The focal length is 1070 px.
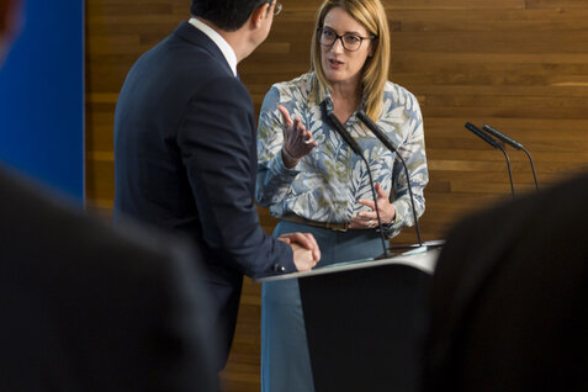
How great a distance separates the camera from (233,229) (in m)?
2.78

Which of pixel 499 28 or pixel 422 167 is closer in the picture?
pixel 422 167

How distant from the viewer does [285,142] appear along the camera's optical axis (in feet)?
10.7

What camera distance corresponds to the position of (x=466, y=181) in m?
4.66

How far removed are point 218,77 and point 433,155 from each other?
6.85 feet

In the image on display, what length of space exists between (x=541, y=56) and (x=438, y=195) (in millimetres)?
739

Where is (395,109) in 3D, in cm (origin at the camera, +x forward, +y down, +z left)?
(378, -31, -36)

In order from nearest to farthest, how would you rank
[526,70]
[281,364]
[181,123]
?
[181,123] < [281,364] < [526,70]

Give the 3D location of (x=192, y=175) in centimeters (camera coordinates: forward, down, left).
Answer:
(275, -5, 26)

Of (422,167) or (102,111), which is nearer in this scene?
(422,167)

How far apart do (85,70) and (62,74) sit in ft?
0.84

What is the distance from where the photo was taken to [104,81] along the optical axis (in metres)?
5.24

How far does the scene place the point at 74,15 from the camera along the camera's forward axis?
514cm

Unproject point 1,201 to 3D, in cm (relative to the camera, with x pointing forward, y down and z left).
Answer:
(72, 0, 20)

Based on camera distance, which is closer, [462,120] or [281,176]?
[281,176]

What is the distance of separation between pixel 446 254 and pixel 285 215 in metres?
2.62

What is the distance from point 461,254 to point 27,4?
4.09 metres

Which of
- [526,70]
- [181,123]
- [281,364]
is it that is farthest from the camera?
[526,70]

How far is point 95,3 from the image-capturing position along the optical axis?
5.24 meters

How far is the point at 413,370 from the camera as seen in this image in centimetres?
266

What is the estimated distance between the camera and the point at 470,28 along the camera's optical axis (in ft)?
15.1

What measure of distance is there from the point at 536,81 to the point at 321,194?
1.37 meters

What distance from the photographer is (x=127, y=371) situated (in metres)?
0.72
